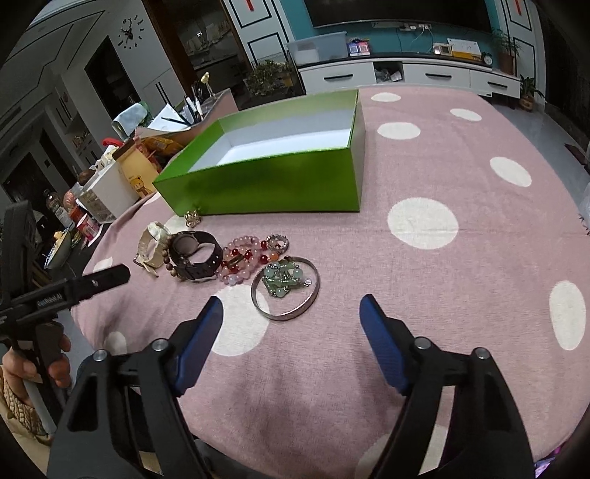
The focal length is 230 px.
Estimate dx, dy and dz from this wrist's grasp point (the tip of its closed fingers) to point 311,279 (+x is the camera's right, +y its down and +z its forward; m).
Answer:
(0.016, -0.002, 0.062)

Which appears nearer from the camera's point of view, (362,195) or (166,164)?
(362,195)

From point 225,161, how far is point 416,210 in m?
0.343

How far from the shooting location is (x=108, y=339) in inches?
8.23

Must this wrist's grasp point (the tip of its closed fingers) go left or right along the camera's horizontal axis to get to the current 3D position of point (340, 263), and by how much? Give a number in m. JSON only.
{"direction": "right", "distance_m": 0.041}

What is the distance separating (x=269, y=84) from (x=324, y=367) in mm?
2139

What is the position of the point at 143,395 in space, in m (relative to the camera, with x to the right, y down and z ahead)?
(-0.045, 0.047, 0.045)

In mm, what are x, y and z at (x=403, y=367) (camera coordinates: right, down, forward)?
(39, 44, 62)

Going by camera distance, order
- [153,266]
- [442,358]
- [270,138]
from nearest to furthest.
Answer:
1. [442,358]
2. [153,266]
3. [270,138]

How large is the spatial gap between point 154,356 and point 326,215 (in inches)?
7.97

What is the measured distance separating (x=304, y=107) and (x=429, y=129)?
0.213 metres

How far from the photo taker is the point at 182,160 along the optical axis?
0.325 m

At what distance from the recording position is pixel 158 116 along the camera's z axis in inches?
20.61

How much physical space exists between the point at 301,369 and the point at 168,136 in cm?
58.7

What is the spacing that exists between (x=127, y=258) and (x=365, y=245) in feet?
1.191

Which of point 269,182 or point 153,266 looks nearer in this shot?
point 269,182

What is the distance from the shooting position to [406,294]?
15.5 cm

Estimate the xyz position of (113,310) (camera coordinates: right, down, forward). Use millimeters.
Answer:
(-259, 103, 241)

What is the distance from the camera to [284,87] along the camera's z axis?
1680mm

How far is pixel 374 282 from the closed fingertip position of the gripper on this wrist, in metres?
0.077

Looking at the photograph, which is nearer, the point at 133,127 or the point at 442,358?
the point at 442,358

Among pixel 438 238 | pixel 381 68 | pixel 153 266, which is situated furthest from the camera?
pixel 381 68

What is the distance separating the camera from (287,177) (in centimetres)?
21.2

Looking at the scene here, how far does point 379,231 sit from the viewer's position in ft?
0.658

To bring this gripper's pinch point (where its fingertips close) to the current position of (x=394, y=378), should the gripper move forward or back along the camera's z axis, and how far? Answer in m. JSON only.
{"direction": "back", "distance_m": 0.063}

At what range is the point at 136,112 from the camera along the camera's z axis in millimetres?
527

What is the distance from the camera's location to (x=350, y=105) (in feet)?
1.008
